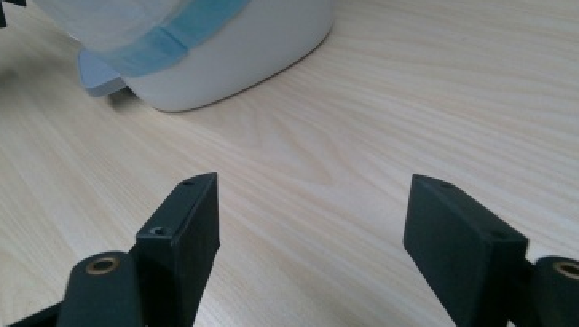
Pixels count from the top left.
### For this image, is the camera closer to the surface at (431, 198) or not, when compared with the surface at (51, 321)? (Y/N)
N

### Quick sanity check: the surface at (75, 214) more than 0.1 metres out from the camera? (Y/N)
Y

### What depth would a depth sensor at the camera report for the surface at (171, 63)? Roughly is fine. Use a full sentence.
The z-distance from the camera to the surface at (171, 63) is 0.22 metres.

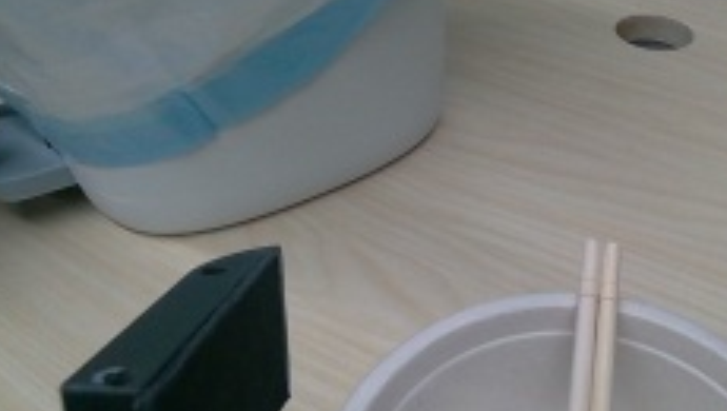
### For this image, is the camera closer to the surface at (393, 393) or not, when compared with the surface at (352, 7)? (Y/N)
Y

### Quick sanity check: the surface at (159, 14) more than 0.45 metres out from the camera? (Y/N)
N

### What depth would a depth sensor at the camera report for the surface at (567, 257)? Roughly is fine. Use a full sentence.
The z-distance from the camera to the surface at (567, 257) is 0.28 metres.

